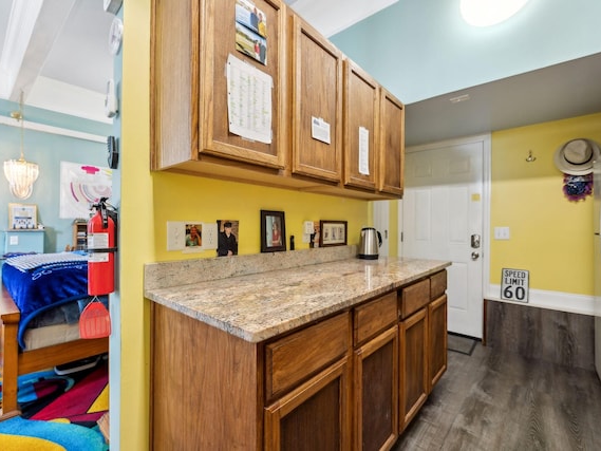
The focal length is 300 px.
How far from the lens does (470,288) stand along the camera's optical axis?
3.12 meters

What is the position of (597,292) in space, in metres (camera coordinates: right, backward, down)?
(2.21, -2.32, 0.50)

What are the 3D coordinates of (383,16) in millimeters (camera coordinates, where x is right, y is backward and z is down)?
(656, -2392, -1658)

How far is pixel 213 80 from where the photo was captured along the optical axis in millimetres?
1011

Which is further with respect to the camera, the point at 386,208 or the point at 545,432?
the point at 386,208

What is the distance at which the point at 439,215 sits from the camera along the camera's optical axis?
3325 mm

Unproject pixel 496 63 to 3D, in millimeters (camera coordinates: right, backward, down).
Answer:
(1259, -1970, -1040)

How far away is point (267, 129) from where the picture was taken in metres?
1.22

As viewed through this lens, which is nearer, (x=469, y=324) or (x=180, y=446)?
(x=180, y=446)

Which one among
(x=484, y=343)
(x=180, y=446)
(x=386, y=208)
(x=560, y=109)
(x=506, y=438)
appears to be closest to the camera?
(x=180, y=446)

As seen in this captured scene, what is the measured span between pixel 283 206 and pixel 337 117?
1.92 feet

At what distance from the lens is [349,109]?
5.63ft

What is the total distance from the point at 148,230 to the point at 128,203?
128 millimetres

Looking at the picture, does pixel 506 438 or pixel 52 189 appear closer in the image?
pixel 506 438

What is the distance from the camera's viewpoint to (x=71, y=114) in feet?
14.3

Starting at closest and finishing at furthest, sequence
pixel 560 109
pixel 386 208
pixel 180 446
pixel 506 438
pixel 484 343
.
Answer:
pixel 180 446, pixel 506 438, pixel 560 109, pixel 484 343, pixel 386 208

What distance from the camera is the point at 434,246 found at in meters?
3.36

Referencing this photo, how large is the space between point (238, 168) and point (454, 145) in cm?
285

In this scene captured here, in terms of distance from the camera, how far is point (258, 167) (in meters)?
1.23

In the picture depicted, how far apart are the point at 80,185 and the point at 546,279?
5911mm

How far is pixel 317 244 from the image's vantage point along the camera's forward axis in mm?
2061

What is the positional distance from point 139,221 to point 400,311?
4.17 ft

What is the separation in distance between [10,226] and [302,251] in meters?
4.36
